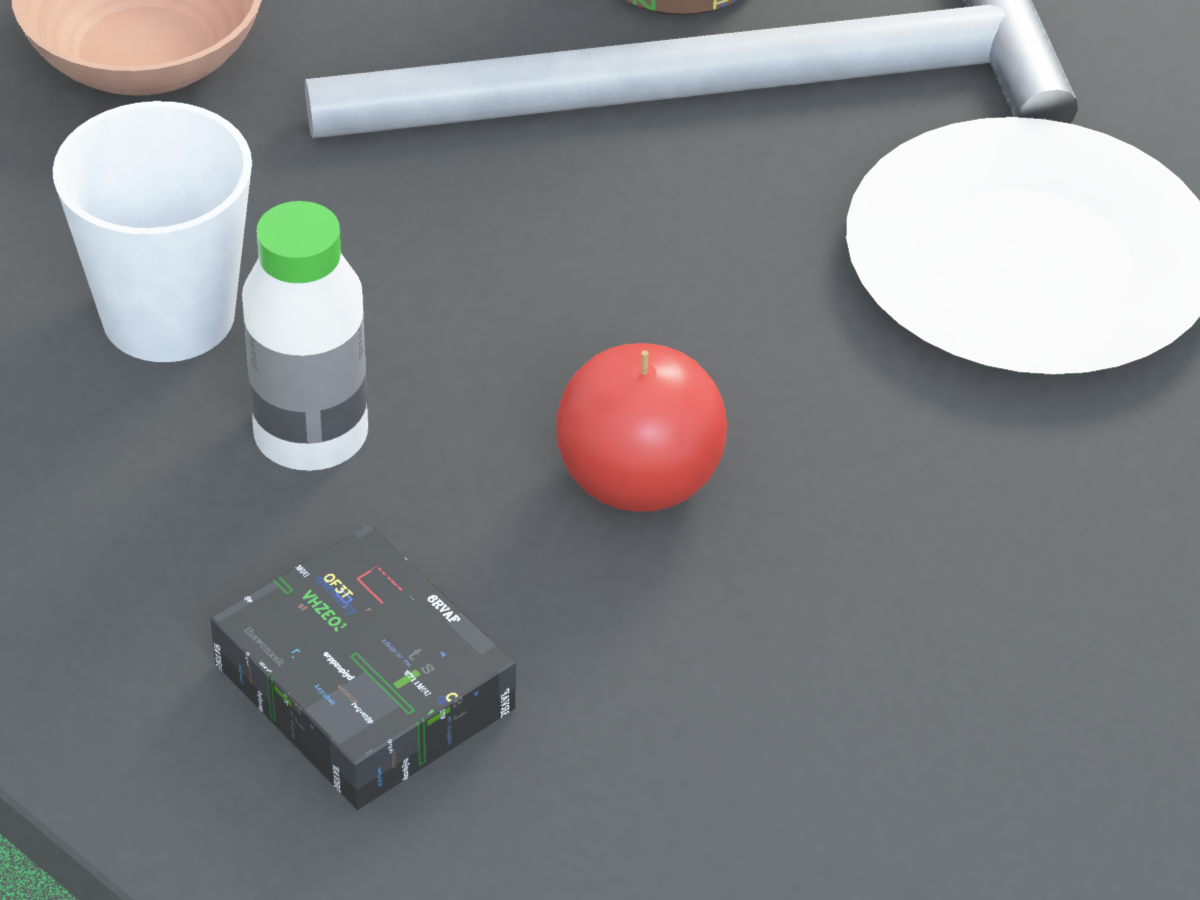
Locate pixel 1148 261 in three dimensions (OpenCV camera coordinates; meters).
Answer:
(0.224, -0.077, 1.279)

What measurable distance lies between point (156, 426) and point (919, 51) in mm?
376

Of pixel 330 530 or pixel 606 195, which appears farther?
pixel 606 195

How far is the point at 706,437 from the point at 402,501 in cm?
12.1

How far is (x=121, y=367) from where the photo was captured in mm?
1234

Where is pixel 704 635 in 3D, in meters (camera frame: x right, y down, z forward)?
(0.038, 0.068, 1.148)

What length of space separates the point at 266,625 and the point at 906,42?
16.49 inches

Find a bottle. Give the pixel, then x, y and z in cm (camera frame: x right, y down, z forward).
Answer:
(305,341), at (-10.8, -4.0, 114.8)

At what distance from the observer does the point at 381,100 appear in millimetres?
1314

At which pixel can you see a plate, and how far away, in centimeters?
[1029, 245], 128.8 centimeters

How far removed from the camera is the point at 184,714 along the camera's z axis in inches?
43.99

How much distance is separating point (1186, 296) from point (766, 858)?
0.32m

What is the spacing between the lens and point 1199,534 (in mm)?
1188

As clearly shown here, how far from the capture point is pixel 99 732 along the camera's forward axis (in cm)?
111.1

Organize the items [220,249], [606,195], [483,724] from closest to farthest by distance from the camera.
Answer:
1. [483,724]
2. [220,249]
3. [606,195]

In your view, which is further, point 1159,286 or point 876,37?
point 876,37

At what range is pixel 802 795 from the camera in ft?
3.61

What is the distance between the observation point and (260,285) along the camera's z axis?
114.5cm

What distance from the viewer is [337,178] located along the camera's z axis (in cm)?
131.2
